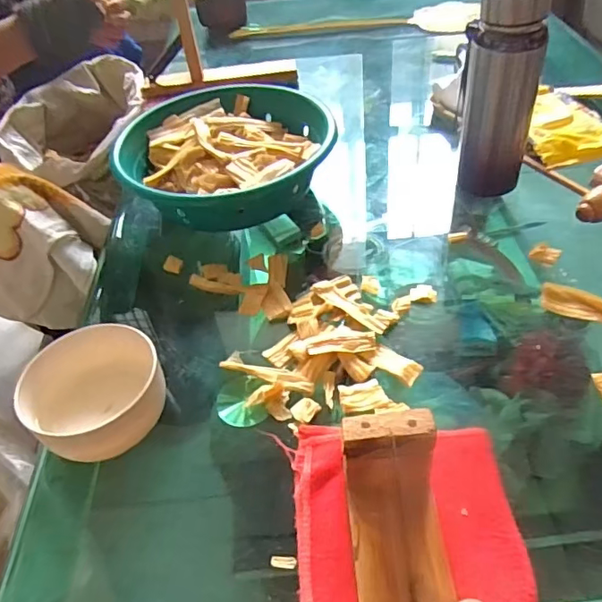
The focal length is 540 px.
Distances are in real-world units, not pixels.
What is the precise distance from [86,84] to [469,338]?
91.4 centimetres

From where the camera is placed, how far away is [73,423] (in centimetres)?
46.3

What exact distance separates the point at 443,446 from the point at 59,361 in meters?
0.32

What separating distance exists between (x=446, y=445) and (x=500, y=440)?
0.835ft

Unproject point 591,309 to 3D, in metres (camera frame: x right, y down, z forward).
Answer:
(0.273, 0.008, 0.499)

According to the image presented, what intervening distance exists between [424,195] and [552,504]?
592 mm

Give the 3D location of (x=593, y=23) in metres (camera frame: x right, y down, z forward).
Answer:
(0.785, -0.744, 1.403)

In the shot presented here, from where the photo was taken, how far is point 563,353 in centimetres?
72.4

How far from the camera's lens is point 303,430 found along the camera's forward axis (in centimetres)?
43.9

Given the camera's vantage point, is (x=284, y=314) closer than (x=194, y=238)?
Yes

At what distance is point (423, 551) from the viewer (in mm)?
355

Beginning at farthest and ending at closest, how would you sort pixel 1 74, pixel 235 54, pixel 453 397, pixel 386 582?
pixel 235 54, pixel 1 74, pixel 453 397, pixel 386 582

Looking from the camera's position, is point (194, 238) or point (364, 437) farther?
point (194, 238)

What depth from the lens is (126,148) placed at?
26.18 inches

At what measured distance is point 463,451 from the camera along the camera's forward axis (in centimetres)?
41.0

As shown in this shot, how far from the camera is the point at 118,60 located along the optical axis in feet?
3.63

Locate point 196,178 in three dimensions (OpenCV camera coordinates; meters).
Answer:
(-0.123, -0.144, 0.628)

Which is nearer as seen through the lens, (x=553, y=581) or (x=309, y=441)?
(x=309, y=441)

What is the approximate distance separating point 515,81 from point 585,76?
47.0cm

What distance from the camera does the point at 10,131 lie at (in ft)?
3.13

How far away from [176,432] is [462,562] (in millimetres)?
506

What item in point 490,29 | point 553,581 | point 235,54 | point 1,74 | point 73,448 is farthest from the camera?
point 235,54

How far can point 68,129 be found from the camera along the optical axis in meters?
1.08
